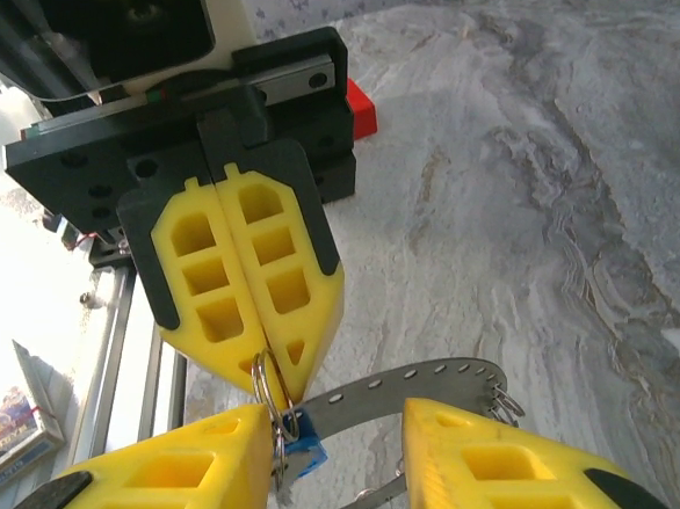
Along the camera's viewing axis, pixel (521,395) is 9.8 inches out.
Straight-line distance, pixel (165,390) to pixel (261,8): 20.3 inches.
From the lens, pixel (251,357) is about 4.5 inches away.
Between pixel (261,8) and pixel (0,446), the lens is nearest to pixel (0,446).
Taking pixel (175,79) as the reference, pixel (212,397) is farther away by 5.5 inches.
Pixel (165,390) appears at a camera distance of 11.2 inches.
